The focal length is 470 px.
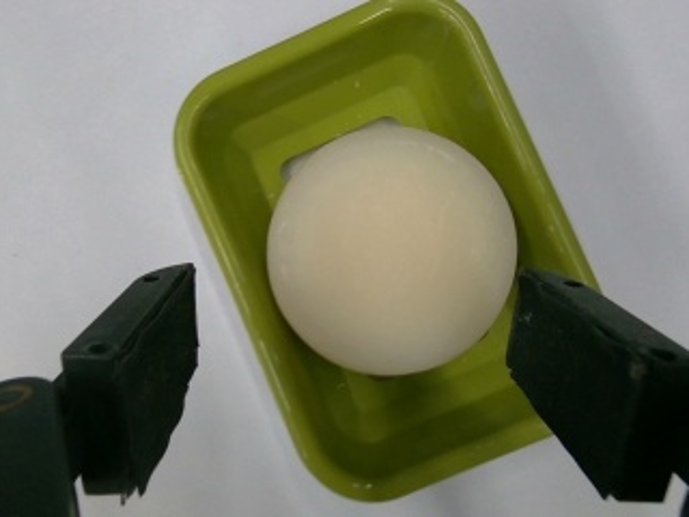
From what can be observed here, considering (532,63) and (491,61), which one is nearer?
(491,61)

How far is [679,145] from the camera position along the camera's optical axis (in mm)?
165

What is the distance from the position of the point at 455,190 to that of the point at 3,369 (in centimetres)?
16.9

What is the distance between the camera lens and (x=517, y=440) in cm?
12.7

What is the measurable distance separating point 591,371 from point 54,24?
19.8 cm

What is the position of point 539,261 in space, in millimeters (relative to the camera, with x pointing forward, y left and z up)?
(139, -56, -1)

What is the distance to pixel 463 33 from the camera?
130 millimetres

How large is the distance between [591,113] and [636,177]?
2.6 centimetres

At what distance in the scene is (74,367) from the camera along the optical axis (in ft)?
0.201

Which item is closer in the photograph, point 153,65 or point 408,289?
point 408,289

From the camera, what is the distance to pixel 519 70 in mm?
164

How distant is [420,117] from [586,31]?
0.066 m

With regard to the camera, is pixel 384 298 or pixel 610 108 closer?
pixel 384 298

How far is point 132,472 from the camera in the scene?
0.220 feet

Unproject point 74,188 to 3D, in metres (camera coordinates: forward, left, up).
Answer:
(0.162, 0.098, 0.025)

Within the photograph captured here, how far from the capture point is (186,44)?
16.3 cm

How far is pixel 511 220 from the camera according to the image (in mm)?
123
